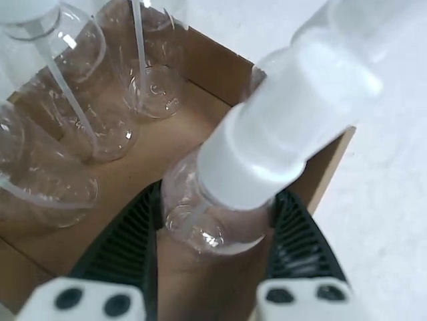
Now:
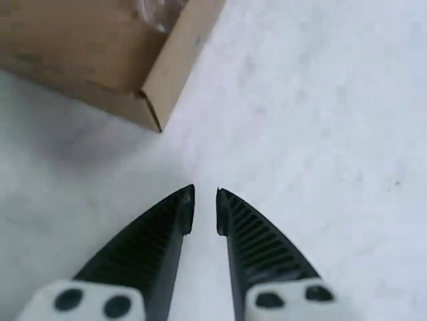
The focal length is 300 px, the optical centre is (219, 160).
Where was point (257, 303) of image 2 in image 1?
on the gripper
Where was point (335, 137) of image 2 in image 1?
out of view
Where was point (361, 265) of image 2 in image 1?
out of view
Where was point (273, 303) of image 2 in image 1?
on the gripper
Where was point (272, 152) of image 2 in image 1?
out of view
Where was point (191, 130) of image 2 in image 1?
out of view
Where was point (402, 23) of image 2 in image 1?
out of view
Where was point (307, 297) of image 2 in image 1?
on the gripper
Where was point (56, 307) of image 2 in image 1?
on the gripper
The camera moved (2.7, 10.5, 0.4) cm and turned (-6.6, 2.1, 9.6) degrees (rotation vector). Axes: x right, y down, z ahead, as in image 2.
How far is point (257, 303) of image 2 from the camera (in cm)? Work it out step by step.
In image 1: it moves with the camera, so can't triangulate
Depth by eye ≈ 7.5 cm
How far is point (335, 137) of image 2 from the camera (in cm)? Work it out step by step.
In image 1: out of view, so can't triangulate
Depth by eye ≈ 17.2 cm
